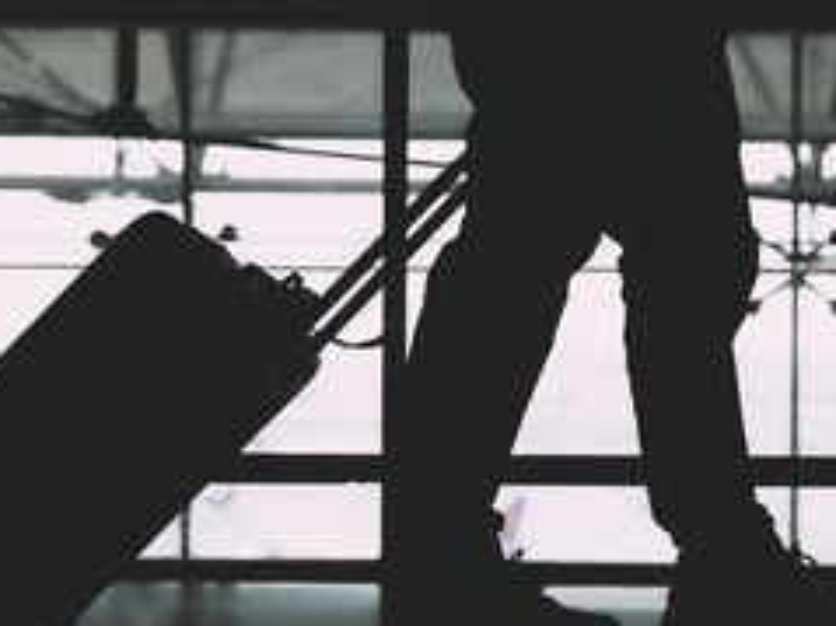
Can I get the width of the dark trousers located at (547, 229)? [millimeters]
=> 395 millimeters
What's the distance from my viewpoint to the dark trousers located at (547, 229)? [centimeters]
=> 359.3 centimeters
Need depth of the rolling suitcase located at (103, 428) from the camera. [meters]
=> 3.469 meters
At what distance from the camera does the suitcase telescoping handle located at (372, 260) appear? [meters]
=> 3.665 meters
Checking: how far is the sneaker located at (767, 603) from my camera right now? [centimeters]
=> 361.3 centimeters
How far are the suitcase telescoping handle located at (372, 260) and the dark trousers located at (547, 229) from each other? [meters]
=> 0.239 meters
